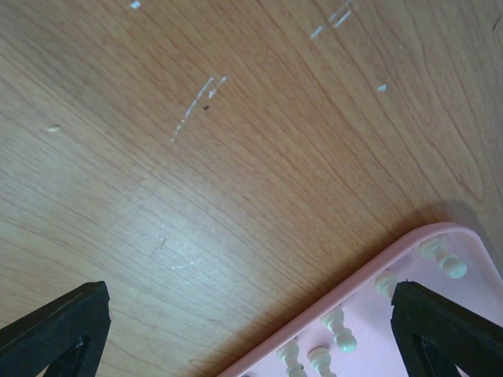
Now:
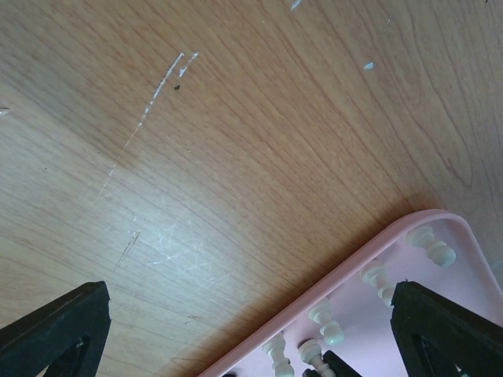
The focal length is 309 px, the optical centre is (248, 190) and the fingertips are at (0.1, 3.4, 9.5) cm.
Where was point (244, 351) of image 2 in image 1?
[258, 356]
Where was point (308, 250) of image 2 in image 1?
[322, 259]
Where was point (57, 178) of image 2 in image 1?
[97, 187]
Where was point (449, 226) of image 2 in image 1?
[460, 239]
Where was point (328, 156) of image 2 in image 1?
[342, 170]
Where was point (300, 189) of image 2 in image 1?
[316, 201]
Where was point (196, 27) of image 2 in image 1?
[226, 55]
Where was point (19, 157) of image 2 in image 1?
[65, 168]
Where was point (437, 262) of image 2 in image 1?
[448, 274]
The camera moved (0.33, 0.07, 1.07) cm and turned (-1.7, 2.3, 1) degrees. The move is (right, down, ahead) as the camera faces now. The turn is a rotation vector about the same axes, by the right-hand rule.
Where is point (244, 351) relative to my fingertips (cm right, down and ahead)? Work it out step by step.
In image 1: (258, 356)
Lens distortion: small
Corrected for the turn = (258, 356) rotated by (1.7, -2.3, -1) degrees = (248, 344)
Disparity in y = 344 − 351 = -7 px, too small to triangulate
Depth by eye ≈ 18.3 cm
Right of the camera ≈ -0.3 cm
Down from the camera ≈ 9.7 cm
From the fingertips = (right, down, depth) − fingertips = (-0.3, 9.7, 18.3) − (0.1, 3.4, 9.5) = (-0.4, 6.3, 8.8) cm
Would closing now pinch that exact spot? no
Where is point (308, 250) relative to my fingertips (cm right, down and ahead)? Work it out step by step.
In image 1: (322, 259)
Lens distortion: small
Corrected for the turn = (322, 259) rotated by (1.7, -2.3, -1) degrees = (310, 248)
Disparity in x = 310 − 308 = 2 px, too small to triangulate
Depth by eye ≈ 17.2 cm
Right of the camera = (x − centre x) × depth / focal length = (308 − 248) × 17.2 / 309 = 3.3 cm
Down from the camera = (y − centre y) × depth / focal length = (250 − 190) × 17.2 / 309 = 3.3 cm
From the fingertips = (right, down, depth) − fingertips = (3.3, 3.3, 17.2) − (0.1, 3.4, 9.5) = (3.2, -0.1, 7.7) cm
Would closing now pinch that exact spot? no
